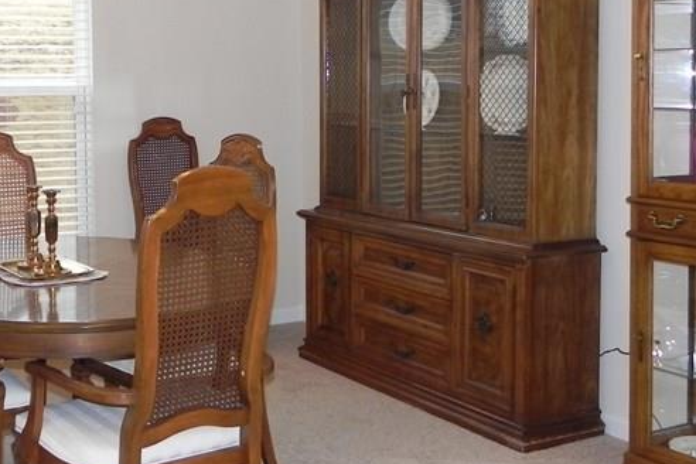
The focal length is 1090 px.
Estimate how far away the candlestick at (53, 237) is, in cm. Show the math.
Edges: (50, 188), (53, 276)
True span ~ 26.9 cm
Span in the image = sqrt((53 - 50)**2 + (276 - 188)**2) = 88 px
Depth = focal length * true span / span in the image = 1090 * 26.9 / 88 = 333.2 cm
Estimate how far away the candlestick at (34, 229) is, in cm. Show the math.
Edges: (34, 184), (33, 275)
True span ~ 28.7 cm
Span in the image = sqrt((34 - 33)**2 + (275 - 184)**2) = 91 px
Depth = focal length * true span / span in the image = 1090 * 28.7 / 91 = 343.8 cm
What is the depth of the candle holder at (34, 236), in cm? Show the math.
Edges: (34, 184), (33, 276)
True span ~ 28.7 cm
Span in the image = sqrt((34 - 33)**2 + (276 - 184)**2) = 92 px
Depth = focal length * true span / span in the image = 1090 * 28.7 / 92 = 340.0 cm
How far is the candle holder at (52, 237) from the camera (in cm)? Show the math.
Edges: (49, 188), (54, 276)
True span ~ 27.0 cm
Span in the image = sqrt((54 - 49)**2 + (276 - 188)**2) = 88 px
Depth = focal length * true span / span in the image = 1090 * 27.0 / 88 = 334.4 cm
